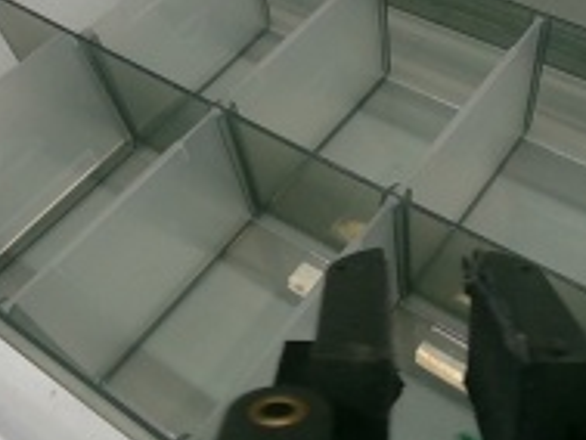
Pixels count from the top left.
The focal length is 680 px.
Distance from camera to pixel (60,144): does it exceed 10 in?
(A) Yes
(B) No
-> (B) No
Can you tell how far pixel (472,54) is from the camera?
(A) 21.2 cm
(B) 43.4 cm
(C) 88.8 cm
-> (A) 21.2 cm
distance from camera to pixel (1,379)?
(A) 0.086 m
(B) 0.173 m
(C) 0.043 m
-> (B) 0.173 m
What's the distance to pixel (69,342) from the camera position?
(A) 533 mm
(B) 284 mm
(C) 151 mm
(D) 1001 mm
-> (C) 151 mm
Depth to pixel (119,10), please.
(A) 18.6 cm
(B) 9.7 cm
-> (A) 18.6 cm
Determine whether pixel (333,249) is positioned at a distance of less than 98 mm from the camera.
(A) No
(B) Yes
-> (A) No
